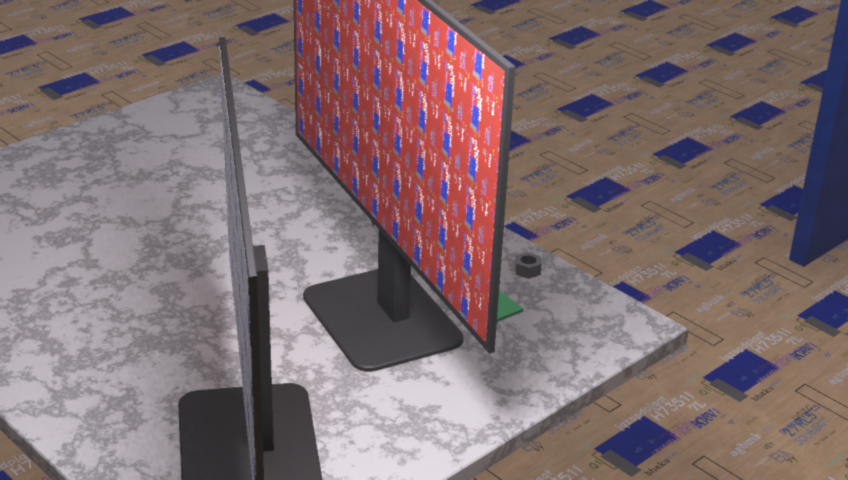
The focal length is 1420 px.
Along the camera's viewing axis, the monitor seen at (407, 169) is 183 centimeters out.
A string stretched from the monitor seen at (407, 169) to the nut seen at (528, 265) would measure 38 centimeters.
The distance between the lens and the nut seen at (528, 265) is 214 centimeters.
